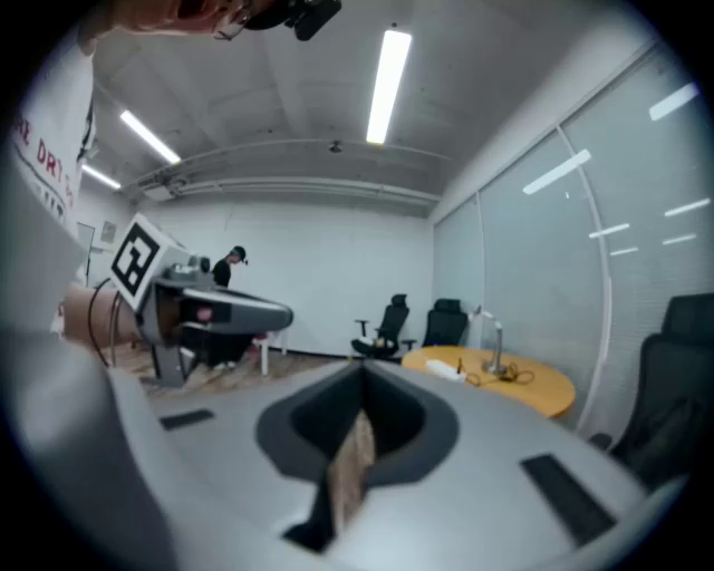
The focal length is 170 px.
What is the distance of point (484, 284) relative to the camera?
146.3 cm

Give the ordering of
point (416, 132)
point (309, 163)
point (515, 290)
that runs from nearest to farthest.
point (515, 290) < point (416, 132) < point (309, 163)

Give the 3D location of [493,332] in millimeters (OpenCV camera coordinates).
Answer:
(1202, 481, 1268)

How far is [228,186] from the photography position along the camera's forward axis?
89.33 inches

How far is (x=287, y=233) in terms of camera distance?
8.903 feet

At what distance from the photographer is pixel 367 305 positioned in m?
2.66

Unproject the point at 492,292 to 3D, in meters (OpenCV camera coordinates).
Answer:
(1.224, 0.116, 1.344)

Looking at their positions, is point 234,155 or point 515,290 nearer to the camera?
point 515,290

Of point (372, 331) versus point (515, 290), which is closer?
point (515, 290)

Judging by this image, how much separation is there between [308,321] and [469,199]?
2855 mm

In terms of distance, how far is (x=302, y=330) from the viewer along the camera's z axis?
2563mm

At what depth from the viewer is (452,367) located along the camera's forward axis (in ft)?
2.70

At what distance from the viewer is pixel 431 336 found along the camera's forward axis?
6.247ft

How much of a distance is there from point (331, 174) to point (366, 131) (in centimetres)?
92.3

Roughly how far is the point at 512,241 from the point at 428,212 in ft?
6.33

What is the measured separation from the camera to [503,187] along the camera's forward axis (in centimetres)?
117.5

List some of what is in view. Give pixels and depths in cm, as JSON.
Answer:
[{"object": "lamp", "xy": [498, 349], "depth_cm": 73.3}]

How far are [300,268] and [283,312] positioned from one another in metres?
2.69
